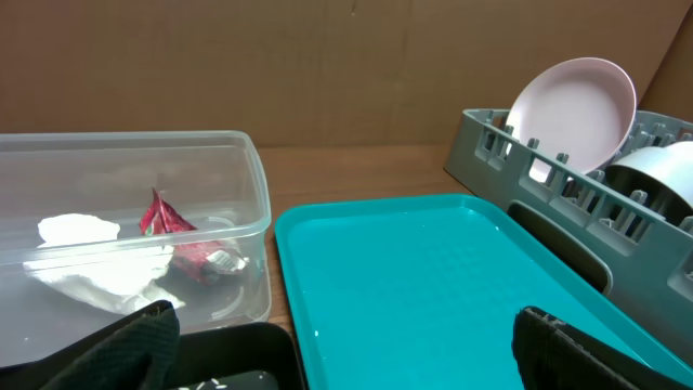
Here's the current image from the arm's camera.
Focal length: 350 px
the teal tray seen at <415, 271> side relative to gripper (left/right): right
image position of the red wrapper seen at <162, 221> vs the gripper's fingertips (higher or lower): higher
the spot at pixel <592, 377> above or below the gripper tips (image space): below
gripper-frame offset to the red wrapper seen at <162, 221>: left: 183 mm / down: 103 mm / forward: 230 mm
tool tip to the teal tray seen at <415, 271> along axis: 227 mm
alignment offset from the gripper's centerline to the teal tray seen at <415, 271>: right: 71 mm / down: 162 mm
